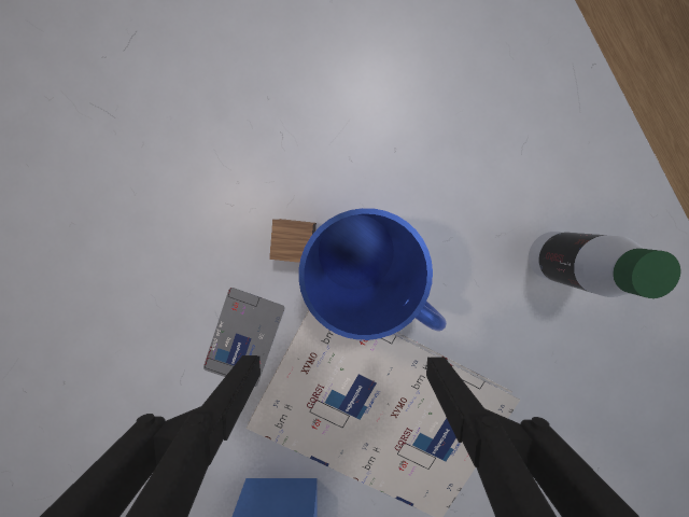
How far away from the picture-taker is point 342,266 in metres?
0.273

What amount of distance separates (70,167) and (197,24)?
0.163m

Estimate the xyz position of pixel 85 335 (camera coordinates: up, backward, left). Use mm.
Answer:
(-72, -283, 242)

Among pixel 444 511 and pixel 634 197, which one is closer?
pixel 634 197

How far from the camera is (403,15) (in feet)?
0.815

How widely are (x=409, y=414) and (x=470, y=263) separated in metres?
0.151

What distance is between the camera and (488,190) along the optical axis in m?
0.269

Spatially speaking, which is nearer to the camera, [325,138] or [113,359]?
[325,138]

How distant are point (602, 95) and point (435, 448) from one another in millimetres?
348

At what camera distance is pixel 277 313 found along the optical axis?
0.924 ft

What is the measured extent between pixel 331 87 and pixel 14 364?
0.389 m

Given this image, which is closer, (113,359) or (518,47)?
(518,47)

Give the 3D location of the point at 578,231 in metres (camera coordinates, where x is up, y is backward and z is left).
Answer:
(0.025, -0.275, -0.212)

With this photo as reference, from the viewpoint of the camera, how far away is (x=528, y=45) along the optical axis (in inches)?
9.94

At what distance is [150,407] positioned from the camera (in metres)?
0.294

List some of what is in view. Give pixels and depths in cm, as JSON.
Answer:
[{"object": "mug", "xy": [367, 276], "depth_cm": 27.4}, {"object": "bottle", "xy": [604, 264], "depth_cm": 20.3}, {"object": "cube", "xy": [290, 239], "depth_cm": 24.1}, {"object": "book", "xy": [373, 414], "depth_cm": 28.2}, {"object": "card", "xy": [242, 331], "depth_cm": 28.4}]

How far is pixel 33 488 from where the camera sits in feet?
1.001

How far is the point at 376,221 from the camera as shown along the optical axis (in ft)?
0.877
